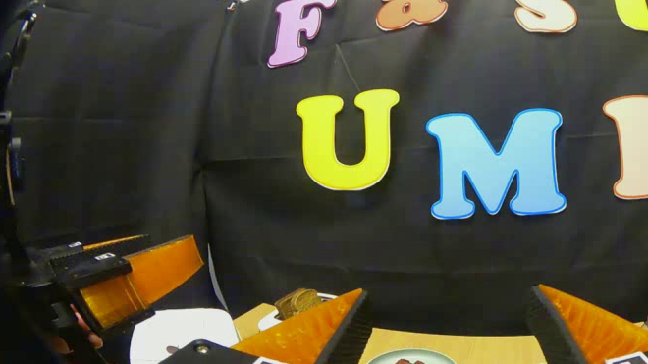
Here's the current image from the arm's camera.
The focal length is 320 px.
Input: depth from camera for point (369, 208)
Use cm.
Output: 82.3 centimetres.
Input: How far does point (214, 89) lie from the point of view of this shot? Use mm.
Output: 1126 millimetres.
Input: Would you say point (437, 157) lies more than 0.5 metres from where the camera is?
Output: Yes.
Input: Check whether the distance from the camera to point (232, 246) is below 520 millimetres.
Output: No.
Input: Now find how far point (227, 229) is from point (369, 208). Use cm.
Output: 55.0 centimetres.
